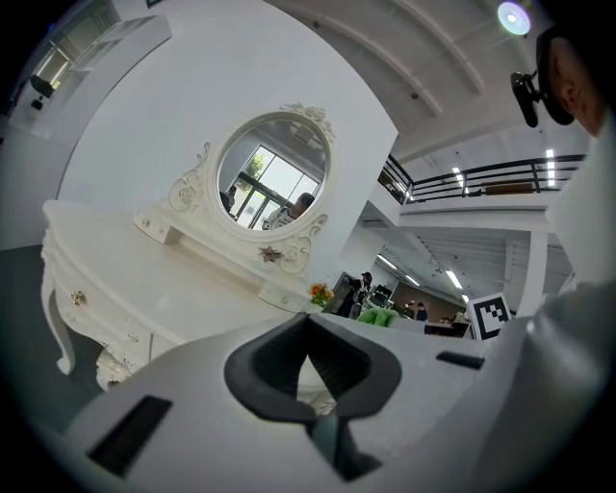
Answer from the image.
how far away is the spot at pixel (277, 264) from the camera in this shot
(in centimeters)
60.4 cm
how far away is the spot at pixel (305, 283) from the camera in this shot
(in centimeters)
65.3 cm
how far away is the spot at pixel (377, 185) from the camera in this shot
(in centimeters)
262.6 cm
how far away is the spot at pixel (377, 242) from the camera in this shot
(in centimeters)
423.5 cm
